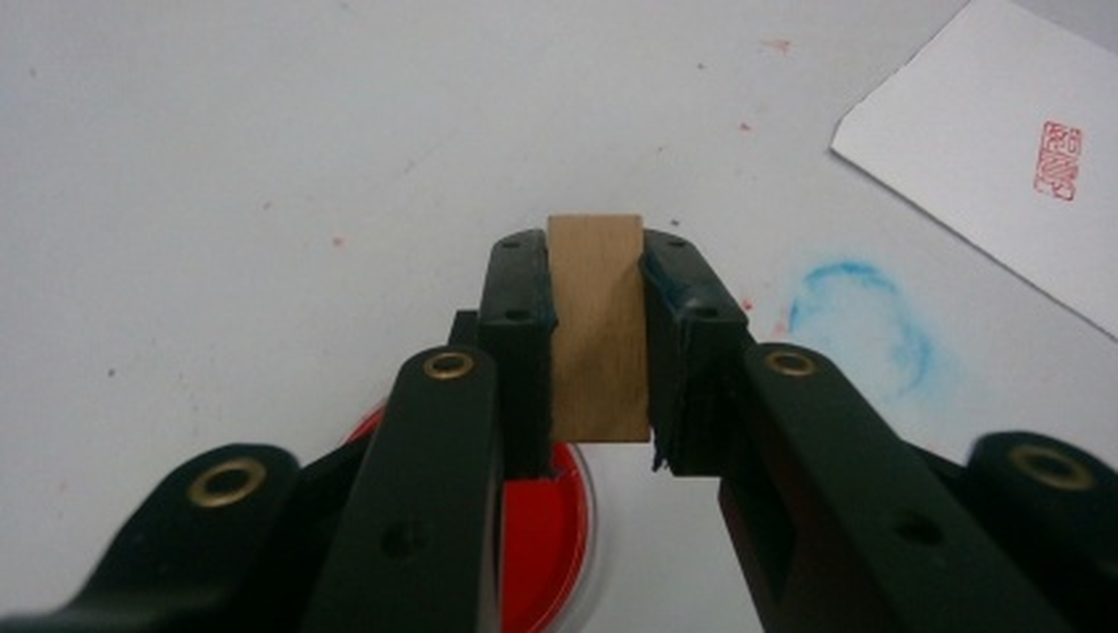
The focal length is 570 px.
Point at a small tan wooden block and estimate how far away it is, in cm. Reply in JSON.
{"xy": [594, 243], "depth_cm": 9.9}
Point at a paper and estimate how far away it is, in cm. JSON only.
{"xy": [984, 133], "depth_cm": 20.8}
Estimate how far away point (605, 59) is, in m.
0.23
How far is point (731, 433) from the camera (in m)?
0.08
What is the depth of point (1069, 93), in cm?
21.3
